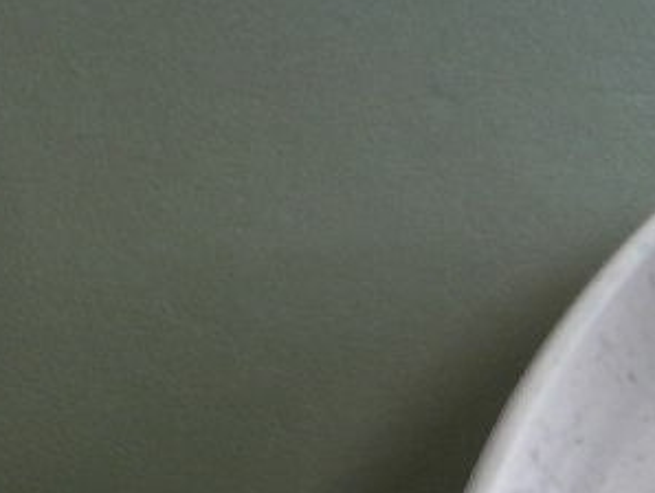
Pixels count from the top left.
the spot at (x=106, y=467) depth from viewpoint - 15 cm
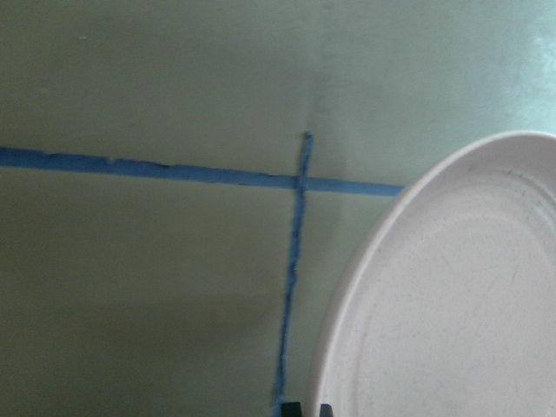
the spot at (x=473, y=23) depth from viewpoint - 37 cm
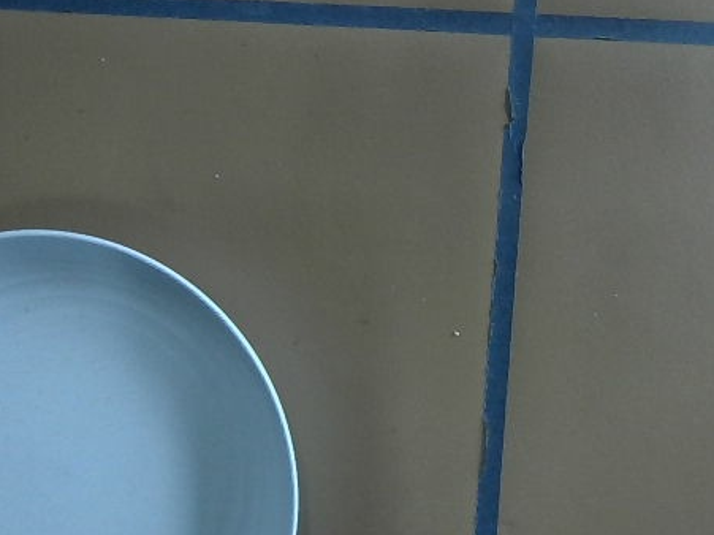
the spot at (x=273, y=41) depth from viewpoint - 33 cm
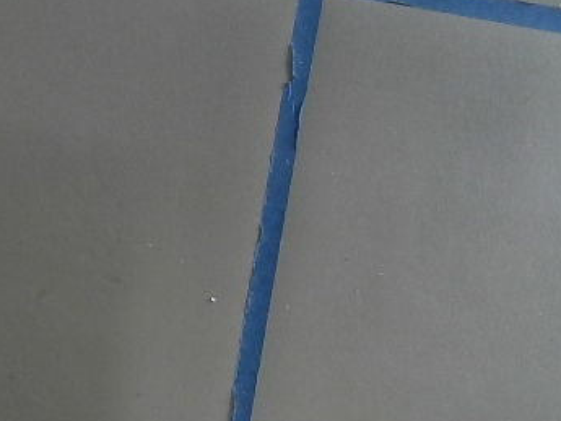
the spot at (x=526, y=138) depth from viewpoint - 33 cm
